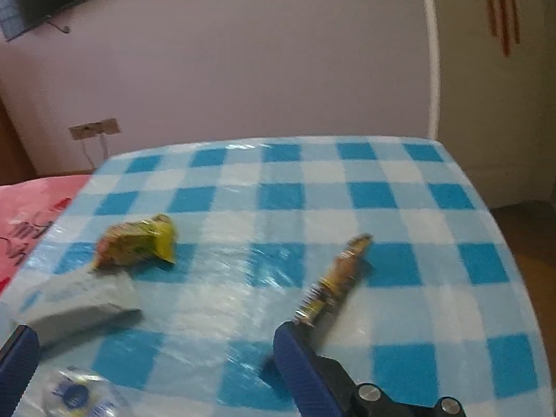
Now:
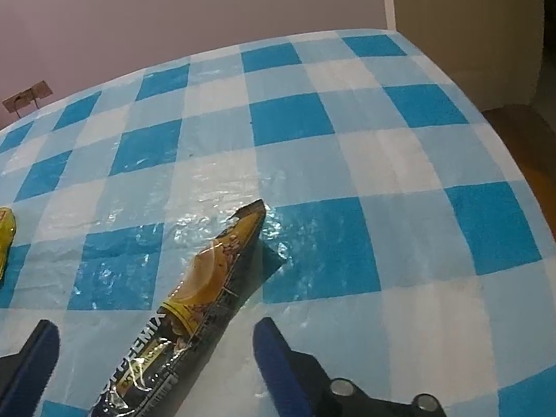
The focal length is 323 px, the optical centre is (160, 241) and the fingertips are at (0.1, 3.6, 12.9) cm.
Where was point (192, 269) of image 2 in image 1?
[334, 265]
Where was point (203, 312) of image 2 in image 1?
[340, 287]
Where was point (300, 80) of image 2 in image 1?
[376, 171]
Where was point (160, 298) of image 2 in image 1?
[310, 280]
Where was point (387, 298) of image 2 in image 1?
[427, 289]
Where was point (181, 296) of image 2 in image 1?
[330, 277]
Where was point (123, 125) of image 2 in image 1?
[258, 178]
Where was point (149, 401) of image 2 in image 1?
[315, 332]
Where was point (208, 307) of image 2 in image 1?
[342, 285]
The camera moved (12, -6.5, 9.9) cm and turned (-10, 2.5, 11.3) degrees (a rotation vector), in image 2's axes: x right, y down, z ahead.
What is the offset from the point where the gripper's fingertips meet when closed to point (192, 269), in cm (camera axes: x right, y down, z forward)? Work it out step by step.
Same point in image 1: (334, 265)
Lens distortion: too large to triangulate
Estimated depth ≈ 15.2 cm
Right of the camera = (x − centre x) × depth / focal length = (192 − 160) × 15.2 / 323 = 1.5 cm
Down from the camera = (y − centre y) × depth / focal length = (269 − 241) × 15.2 / 323 = 1.3 cm
Offset = (right, down, depth) − fingertips = (1.5, 1.3, 15.2) − (0.1, 3.6, 12.9) = (1.4, -2.3, 2.3) cm
Between the fingers? no
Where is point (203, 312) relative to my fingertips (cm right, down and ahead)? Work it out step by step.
Same point in image 1: (340, 287)
Lens distortion: too large to triangulate
Estimated depth ≈ 14.3 cm
Right of the camera = (x − centre x) × depth / focal length = (203 − 160) × 14.3 / 323 = 1.9 cm
Down from the camera = (y − centre y) × depth / focal length = (312 − 241) × 14.3 / 323 = 3.1 cm
Offset = (right, down, depth) − fingertips = (1.9, 3.1, 14.3) − (0.1, 3.6, 12.9) = (1.8, -0.5, 1.4) cm
Between the fingers? maybe
